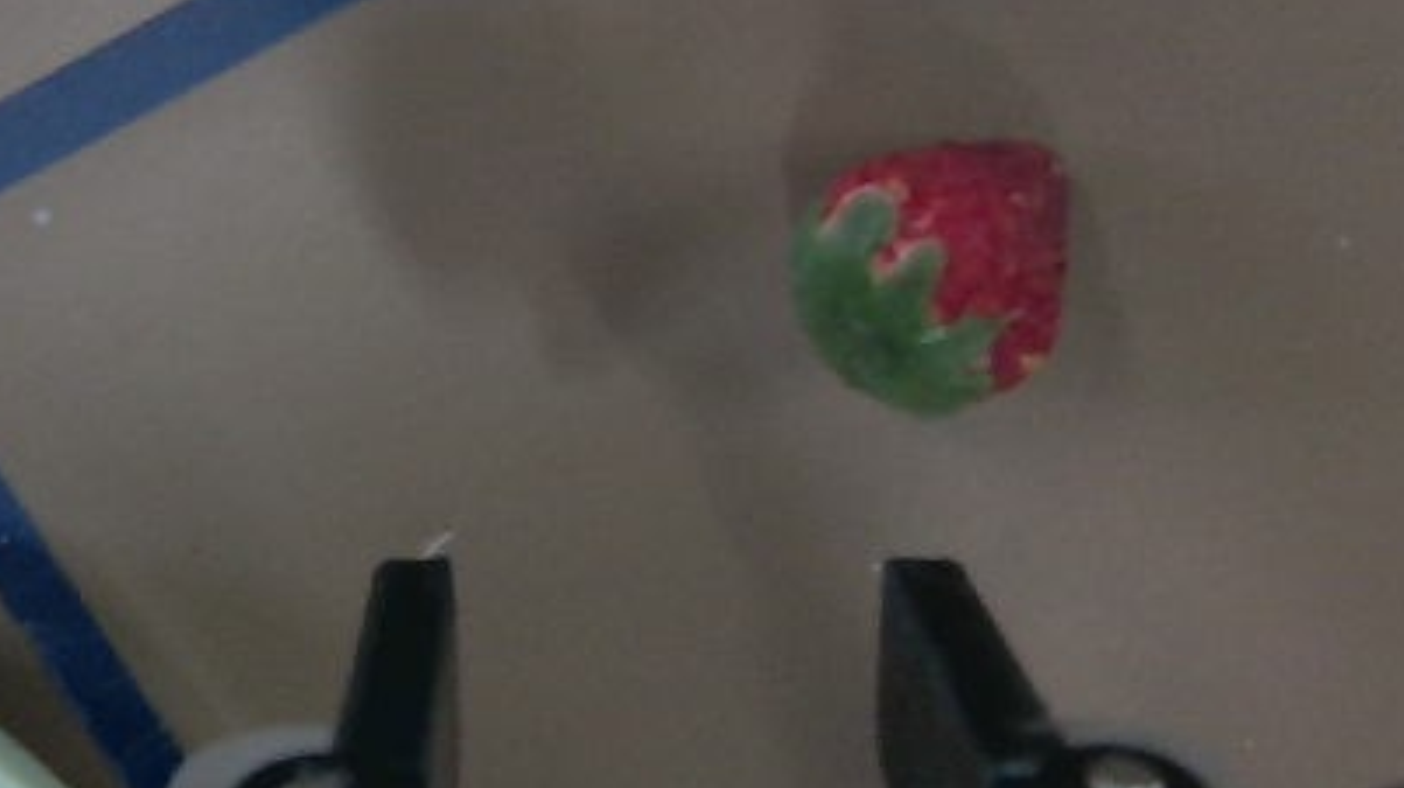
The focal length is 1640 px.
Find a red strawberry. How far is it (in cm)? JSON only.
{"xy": [929, 260], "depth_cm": 18.0}
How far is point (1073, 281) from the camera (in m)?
0.210
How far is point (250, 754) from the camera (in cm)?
11.4
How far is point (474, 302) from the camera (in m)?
0.208
